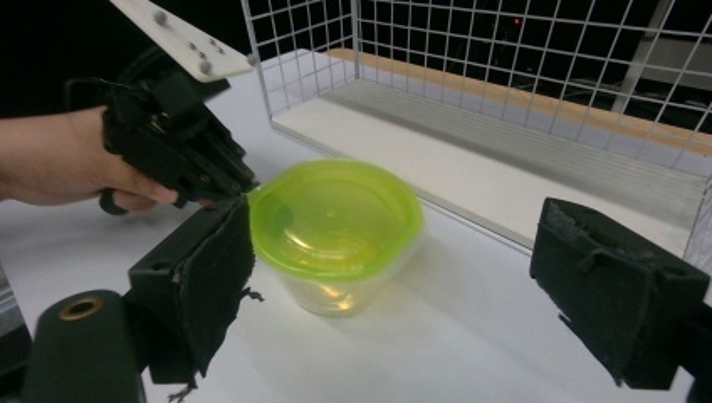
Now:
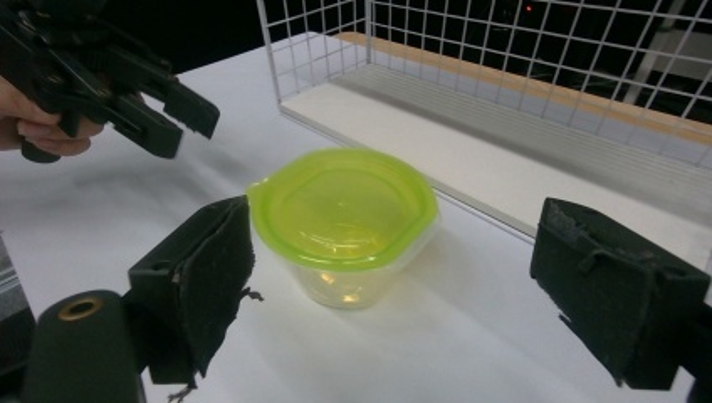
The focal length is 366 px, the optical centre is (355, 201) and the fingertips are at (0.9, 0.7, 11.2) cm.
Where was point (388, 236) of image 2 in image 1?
[376, 246]
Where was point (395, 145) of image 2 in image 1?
[383, 156]
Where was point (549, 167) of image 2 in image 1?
[532, 174]
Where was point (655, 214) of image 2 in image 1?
[633, 216]
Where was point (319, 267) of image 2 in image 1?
[309, 276]
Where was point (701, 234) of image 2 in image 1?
[675, 234]
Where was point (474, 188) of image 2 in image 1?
[460, 197]
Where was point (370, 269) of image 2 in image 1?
[359, 277]
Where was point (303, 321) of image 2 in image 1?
[293, 329]
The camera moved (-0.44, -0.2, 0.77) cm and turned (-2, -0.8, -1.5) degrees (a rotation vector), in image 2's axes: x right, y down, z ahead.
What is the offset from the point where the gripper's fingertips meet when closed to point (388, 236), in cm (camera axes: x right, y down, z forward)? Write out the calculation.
Match in image 1: (376, 246)
Lens distortion: small, but the parallax is too slight for a reliable depth
Depth: about 19.5 cm
Right of the camera = (x - centre x) * depth / focal length = (388 - 355) * 19.5 / 366 = 1.8 cm
Down from the camera = (y - centre y) * depth / focal length = (236 - 201) * 19.5 / 366 = 1.9 cm
From the fingertips = (right, down, depth) - fingertips = (1.8, 1.9, 19.5) - (0.9, 0.7, 11.2) = (0.9, 1.2, 8.3) cm
If I closed now, would that point be between the fingertips? no
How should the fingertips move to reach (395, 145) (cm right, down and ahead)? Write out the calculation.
Match in image 1: (383, 156)
Lens distortion: small
Without the rotation = (383, 156) rotated by (2, 0.8, 1.5) degrees = (390, 144)
Shift in x = 390 - 395 = -5 px, too small to triangulate
Depth: about 34.4 cm
Right of the camera = (x - centre x) * depth / focal length = (395 - 355) * 34.4 / 366 = 3.8 cm
Down from the camera = (y - centre y) * depth / focal length = (145 - 201) * 34.4 / 366 = -5.3 cm
From the fingertips = (right, down, depth) - fingertips = (3.8, -5.3, 34.4) - (0.9, 0.7, 11.2) = (2.9, -6.0, 23.2) cm
If I closed now, would that point be between the fingertips? no
